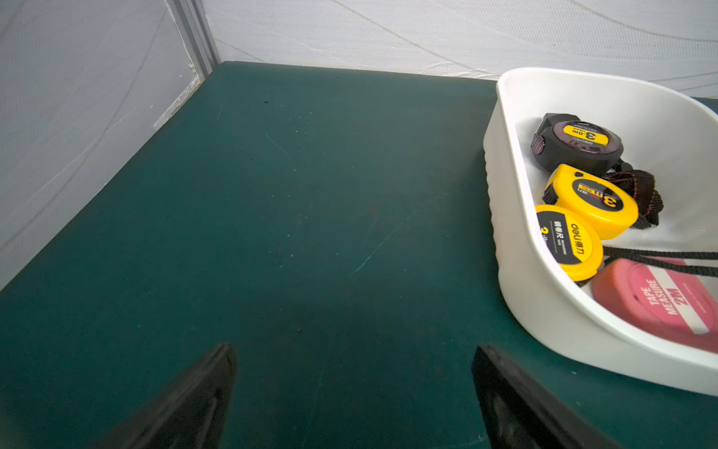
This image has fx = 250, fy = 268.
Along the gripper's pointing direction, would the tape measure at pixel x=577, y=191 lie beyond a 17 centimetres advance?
nope
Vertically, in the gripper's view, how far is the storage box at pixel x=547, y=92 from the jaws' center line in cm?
up by 7.9
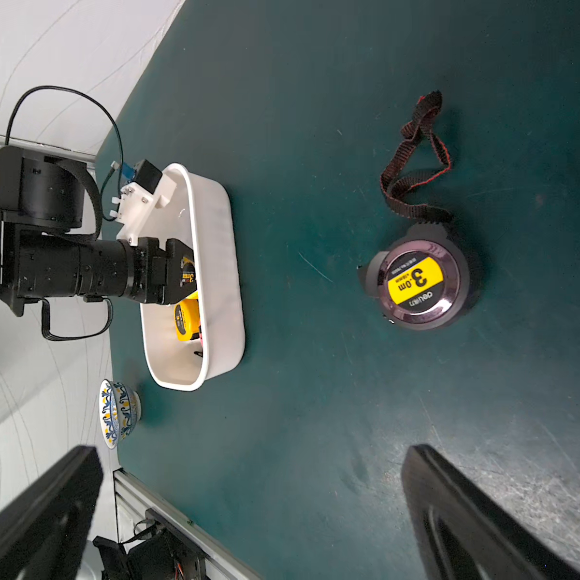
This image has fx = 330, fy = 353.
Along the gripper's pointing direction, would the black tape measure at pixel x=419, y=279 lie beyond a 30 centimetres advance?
nope
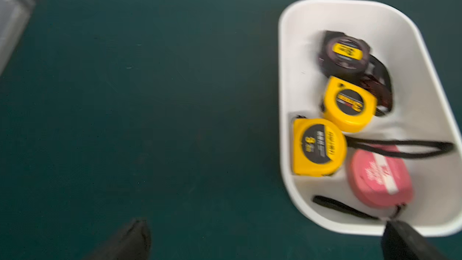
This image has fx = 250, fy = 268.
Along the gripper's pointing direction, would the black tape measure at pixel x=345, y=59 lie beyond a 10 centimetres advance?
yep
